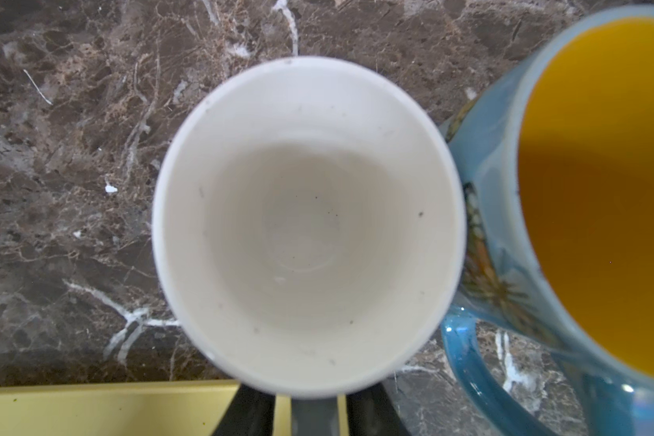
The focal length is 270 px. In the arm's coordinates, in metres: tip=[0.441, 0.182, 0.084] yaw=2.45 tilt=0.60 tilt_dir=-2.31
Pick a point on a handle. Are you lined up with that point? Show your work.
Handle: at (614, 406)
Going straight down, the gripper lands at: (307, 360)
Offset right in the picture ≈ 0.077 m
Offset up in the picture ≈ -0.001 m
Picture right, in the arm's axes = (cos(yaw), sin(yaw)) = (cos(2.45), sin(2.45)) = (-0.770, 0.638)
Picture up, in the arm's axes = (-sin(yaw), cos(yaw)) = (-0.638, -0.770)
Move = offset right × picture right + offset up × picture up = 0.077 × (-0.770, 0.638) + (-0.001) × (-0.638, -0.770) = (-0.059, 0.050) m
New position = tip + move = (0.441, 0.182) + (-0.059, 0.050) = (0.382, 0.232) m
Distance to move = √((-0.059)² + 0.050²) = 0.077 m
Lined up (within 0.02 m)? 0.077 ≥ 0.02, so no
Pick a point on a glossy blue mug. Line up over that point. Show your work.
Glossy blue mug: at (504, 294)
Going straight down, the gripper lands at: (307, 360)
Offset right in the picture ≈ 0.050 m
Offset up in the picture ≈ 0.026 m
Picture right, in the arm's axes = (cos(yaw), sin(yaw)) = (cos(2.45), sin(2.45)) = (-0.770, 0.638)
Picture up, in the arm's axes = (-sin(yaw), cos(yaw)) = (-0.638, -0.770)
Move = offset right × picture right + offset up × picture up = 0.050 × (-0.770, 0.638) + 0.026 × (-0.638, -0.770) = (-0.055, 0.012) m
New position = tip + move = (0.441, 0.182) + (-0.055, 0.012) = (0.386, 0.194) m
Distance to move = √((-0.055)² + 0.012²) = 0.056 m
Lined up to begin with (within 0.02 m)? 0.056 ≥ 0.02, so no
